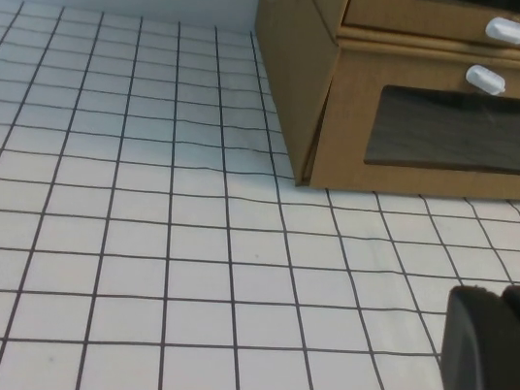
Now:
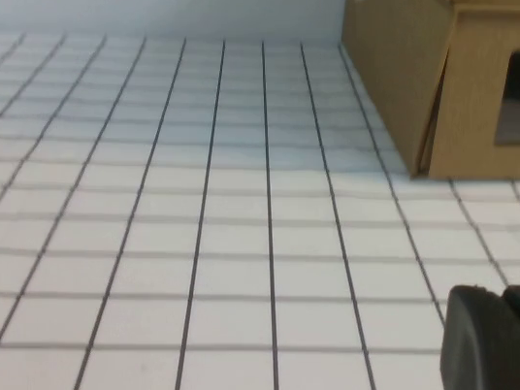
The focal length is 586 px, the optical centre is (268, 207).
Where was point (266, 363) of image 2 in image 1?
[154, 357]
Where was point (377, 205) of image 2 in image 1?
[264, 209]
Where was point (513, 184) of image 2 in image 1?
[376, 197]
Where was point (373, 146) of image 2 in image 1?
[268, 150]
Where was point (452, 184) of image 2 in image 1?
[328, 194]
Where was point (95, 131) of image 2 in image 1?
[10, 115]
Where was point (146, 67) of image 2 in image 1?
[62, 42]
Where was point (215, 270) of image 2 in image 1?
[118, 268]
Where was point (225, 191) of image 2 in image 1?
[132, 188]
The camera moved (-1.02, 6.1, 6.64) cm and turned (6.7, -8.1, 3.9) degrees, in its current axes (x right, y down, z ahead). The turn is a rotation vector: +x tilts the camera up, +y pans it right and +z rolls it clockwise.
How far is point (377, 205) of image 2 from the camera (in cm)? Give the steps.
Same point in image 1: (264, 209)
Lens distortion: small
With the camera's turn undone = (264, 209) rotated by (-6.7, 8.1, -3.9) degrees = (350, 276)
Parallax in y = 276 - 205 = 71 px
Pixels from centre = 276 - 207 = 69 px
Depth = (focal length * move down - pixels from centre * move ahead) / parallax = (586 * 6.1 - 69 * 6.64) / 71 = (3574.6 - 458.16) / 71 = 3116.44 / 71 = 43.9 cm
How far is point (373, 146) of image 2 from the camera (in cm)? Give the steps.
Same point in image 1: (268, 150)
Lens distortion: small
With the camera's turn undone = (268, 150) rotated by (-6.7, 8.1, -3.9) degrees = (350, 216)
Parallax in y = 216 - 146 = 70 px
Pixels from centre = 216 - 207 = 9 px
Depth = (focal length * move down - pixels from centre * move ahead) / parallax = (586 * 6.1 - 9 * 6.64) / 70 = (3574.6 - 59.76) / 70 = 3514.84 / 70 = 50.2 cm
